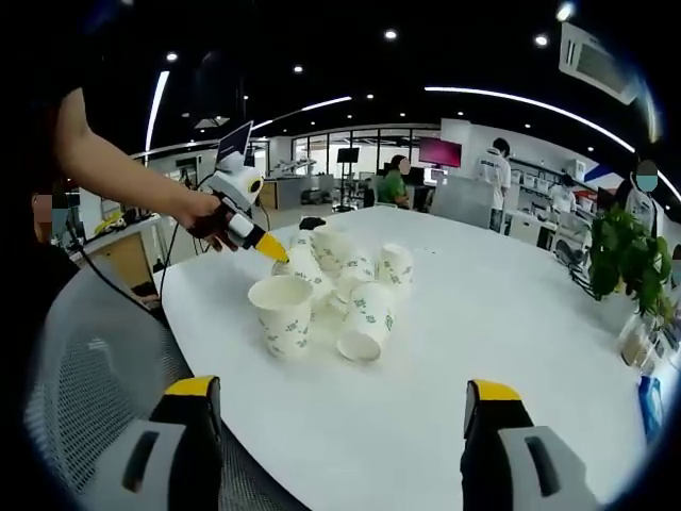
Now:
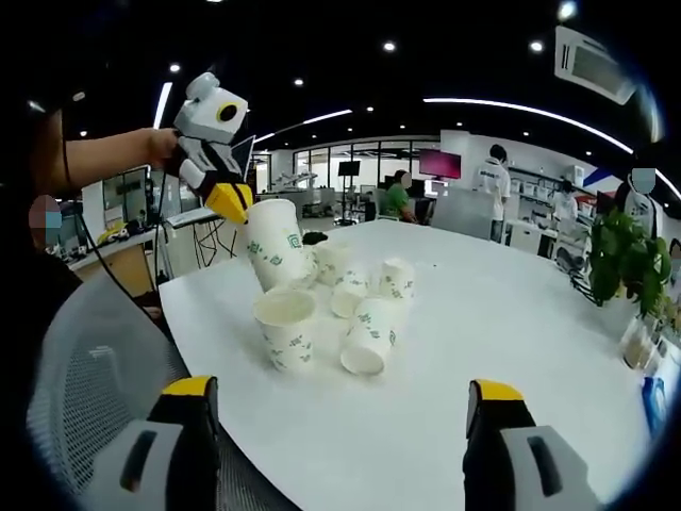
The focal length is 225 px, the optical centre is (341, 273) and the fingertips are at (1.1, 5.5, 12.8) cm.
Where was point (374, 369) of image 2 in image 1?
[370, 356]
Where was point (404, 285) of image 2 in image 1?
[403, 271]
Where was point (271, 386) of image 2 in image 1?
[267, 372]
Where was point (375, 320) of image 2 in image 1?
[370, 305]
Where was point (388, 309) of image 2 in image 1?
[385, 294]
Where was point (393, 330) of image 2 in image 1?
[389, 315]
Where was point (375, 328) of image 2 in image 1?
[370, 313]
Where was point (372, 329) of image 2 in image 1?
[368, 314]
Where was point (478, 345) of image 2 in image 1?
[475, 334]
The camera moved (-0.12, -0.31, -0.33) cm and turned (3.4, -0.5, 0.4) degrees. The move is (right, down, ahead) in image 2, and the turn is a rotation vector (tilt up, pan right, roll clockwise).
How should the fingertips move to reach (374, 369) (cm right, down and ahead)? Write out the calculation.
Match in image 1: (370, 356)
Lens distortion: small
Corrected for the turn = (370, 356) rotated by (-3.4, 0.5, -0.4) degrees = (373, 371)
Shift in y = 371 - 369 = 2 px, too small to triangulate
Depth by eye ≈ 24.4 cm
Right of the camera ≈ 3.8 cm
Down from the camera ≈ 11.2 cm
Offset = (right, down, depth) - fingertips = (3.8, 11.2, 24.4) - (1.1, 5.5, 12.8) = (2.7, 5.7, 11.6) cm
Would the fingertips close on that exact spot? no
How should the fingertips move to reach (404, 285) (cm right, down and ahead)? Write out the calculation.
Match in image 1: (403, 271)
Lens distortion: small
Corrected for the turn = (403, 271) rotated by (-3.4, 0.5, -0.4) degrees = (405, 284)
Shift in x = 405 - 404 = 1 px, too small to triangulate
Depth by eye ≈ 36.3 cm
Right of the camera ≈ 10.5 cm
Down from the camera ≈ 2.0 cm
Offset = (right, down, depth) - fingertips = (10.5, 2.0, 36.3) - (1.1, 5.5, 12.8) = (9.4, -3.5, 23.5) cm
Would the fingertips close on that exact spot? no
